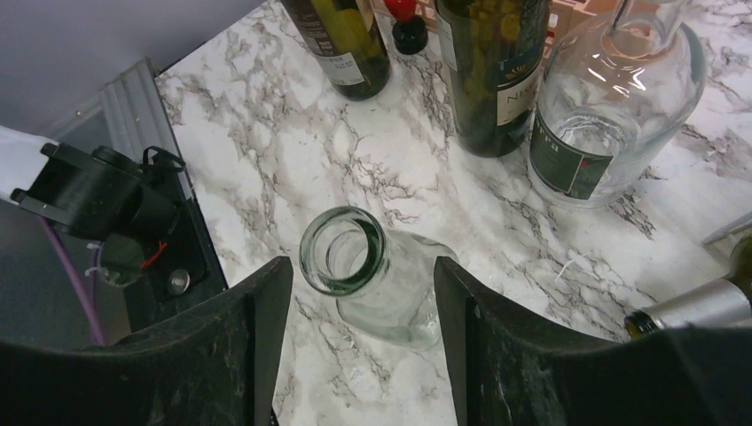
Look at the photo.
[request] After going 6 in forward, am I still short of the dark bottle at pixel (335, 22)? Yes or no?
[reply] yes
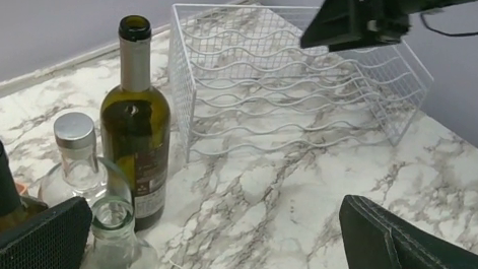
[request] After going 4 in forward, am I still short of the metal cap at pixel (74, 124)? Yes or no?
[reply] yes
